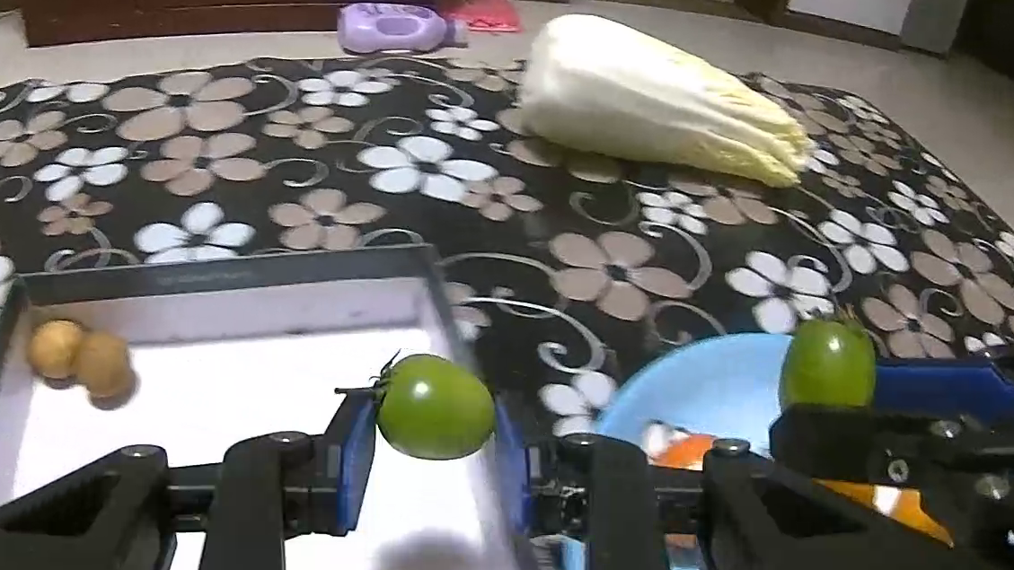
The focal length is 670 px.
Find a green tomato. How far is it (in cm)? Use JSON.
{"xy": [436, 417], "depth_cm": 15.4}
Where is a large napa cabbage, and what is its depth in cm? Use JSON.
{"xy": [654, 110], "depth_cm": 38.4}
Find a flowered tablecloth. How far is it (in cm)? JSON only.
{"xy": [259, 155], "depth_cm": 38.7}
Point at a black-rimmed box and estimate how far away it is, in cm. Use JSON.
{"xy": [223, 276], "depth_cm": 25.1}
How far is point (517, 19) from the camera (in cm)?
194.0
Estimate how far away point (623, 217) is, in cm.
37.6
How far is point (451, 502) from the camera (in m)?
0.223
